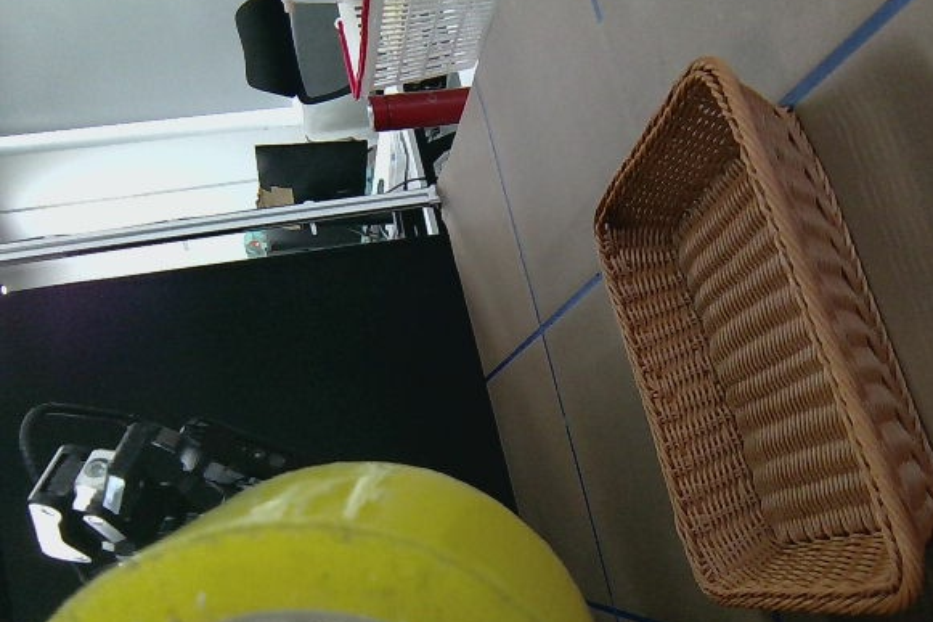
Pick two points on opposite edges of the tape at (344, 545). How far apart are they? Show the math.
Physical size: about 7.5 cm
Edge pixels: (65, 605), (583, 605)
Size in the image = 583 - 65 = 518 px
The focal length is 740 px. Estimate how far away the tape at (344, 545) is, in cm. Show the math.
Depth = focal length * physical size / size in the image = 740 * 7.5 / 518 = 10.7 cm
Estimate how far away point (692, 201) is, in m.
0.598
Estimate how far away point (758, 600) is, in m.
0.516
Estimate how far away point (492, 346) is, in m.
1.352
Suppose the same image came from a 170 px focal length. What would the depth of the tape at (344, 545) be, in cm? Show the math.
Depth = focal length * physical size / size in the image = 170 * 7.5 / 518 = 2.5 cm
